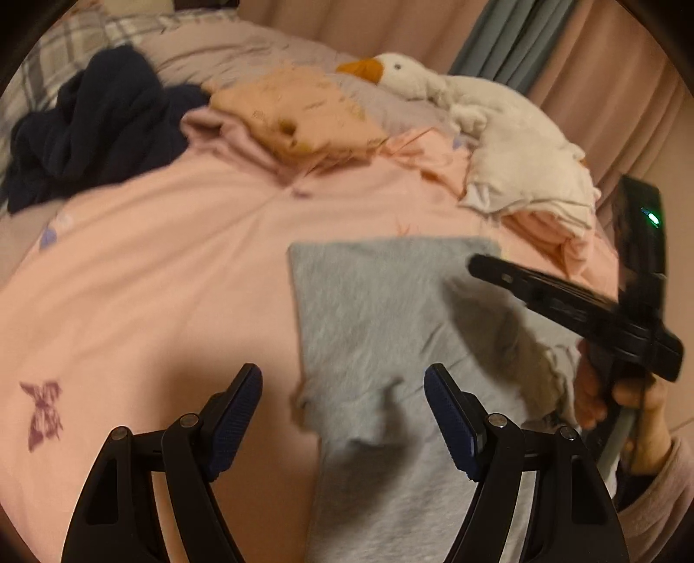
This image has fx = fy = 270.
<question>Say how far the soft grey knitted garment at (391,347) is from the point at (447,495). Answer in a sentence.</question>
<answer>A string stretched from the soft grey knitted garment at (391,347) to the point at (447,495) would measure 11.3 cm.</answer>
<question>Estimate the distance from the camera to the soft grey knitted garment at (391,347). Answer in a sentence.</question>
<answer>Along the camera's viewing axis, the soft grey knitted garment at (391,347) is 18.3 cm out.</answer>
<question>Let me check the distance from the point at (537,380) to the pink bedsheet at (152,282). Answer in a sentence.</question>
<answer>The straight-line distance between the point at (537,380) and the pink bedsheet at (152,282) is 33.5 cm.</answer>
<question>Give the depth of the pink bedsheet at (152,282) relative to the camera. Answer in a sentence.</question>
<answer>The distance from the camera to the pink bedsheet at (152,282) is 15.2 cm.</answer>
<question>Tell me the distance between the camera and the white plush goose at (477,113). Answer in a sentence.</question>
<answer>The white plush goose at (477,113) appears at a camera distance of 48.4 cm.</answer>
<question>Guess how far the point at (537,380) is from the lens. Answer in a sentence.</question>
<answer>Looking through the camera, the point at (537,380) is about 20.1 cm away.</answer>
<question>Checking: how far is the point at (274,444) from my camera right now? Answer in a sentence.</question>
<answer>The depth of the point at (274,444) is 12.8 cm.</answer>
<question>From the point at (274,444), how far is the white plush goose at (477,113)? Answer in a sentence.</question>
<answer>The white plush goose at (477,113) lies at a distance from the point at (274,444) of about 73.9 cm.</answer>
